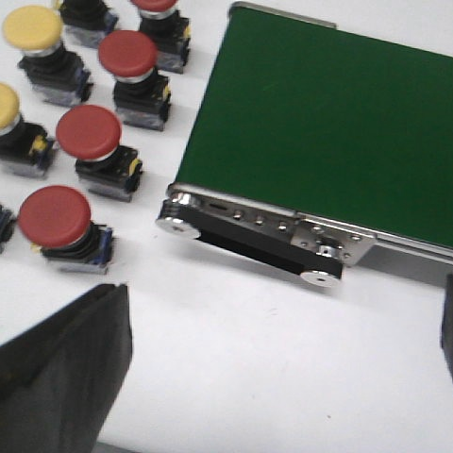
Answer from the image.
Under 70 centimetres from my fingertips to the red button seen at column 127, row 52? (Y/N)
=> Y.
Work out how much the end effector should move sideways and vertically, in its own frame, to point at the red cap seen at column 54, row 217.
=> Left: 12.9 centimetres; down: 2.7 centimetres.
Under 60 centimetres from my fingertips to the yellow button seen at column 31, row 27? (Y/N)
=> Y.
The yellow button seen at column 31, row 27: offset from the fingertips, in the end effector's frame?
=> Left: 16.6 centimetres; up: 7.4 centimetres; forward: 23.9 centimetres.
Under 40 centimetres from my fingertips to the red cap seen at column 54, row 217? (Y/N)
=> Y.
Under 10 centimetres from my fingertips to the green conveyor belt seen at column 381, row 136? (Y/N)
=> N.
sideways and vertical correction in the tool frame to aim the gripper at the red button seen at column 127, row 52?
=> Left: 10.2 centimetres; up: 5.9 centimetres.
